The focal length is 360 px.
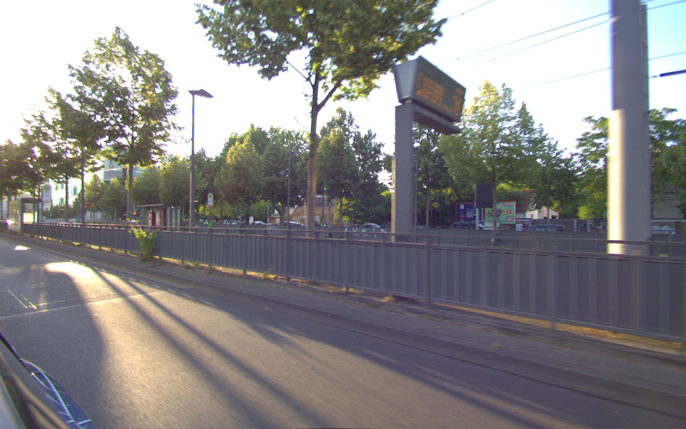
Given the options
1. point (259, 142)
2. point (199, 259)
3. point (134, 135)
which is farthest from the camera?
point (259, 142)

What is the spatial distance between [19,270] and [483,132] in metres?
16.3

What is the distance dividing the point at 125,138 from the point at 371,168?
81.2ft

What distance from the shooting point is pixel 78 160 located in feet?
64.1

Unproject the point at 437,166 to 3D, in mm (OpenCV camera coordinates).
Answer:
(8710, -4013, 31261)

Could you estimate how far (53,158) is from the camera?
1897 centimetres

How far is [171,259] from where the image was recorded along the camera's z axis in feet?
31.9

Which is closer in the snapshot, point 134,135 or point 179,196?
point 134,135

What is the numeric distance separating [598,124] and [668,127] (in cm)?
559

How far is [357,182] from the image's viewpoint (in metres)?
22.3

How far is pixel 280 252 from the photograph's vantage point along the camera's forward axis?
664 centimetres

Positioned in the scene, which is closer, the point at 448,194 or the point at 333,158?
the point at 333,158

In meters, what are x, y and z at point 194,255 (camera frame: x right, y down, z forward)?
(-3.65, 1.04, 9.05)

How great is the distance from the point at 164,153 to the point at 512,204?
134 feet

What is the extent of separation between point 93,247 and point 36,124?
30.7 feet

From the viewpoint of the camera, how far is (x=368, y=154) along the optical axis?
3736 centimetres

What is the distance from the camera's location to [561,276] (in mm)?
3706

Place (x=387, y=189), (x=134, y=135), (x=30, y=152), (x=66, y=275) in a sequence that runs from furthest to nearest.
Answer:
1. (x=387, y=189)
2. (x=30, y=152)
3. (x=134, y=135)
4. (x=66, y=275)

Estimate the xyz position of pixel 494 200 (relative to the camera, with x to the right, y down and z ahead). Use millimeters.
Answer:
(11982, -933, 27224)

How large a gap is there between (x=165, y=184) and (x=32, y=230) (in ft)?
39.4

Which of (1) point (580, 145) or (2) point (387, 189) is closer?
(2) point (387, 189)

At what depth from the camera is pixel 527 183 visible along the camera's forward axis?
14697 mm

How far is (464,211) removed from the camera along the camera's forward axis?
48.4m
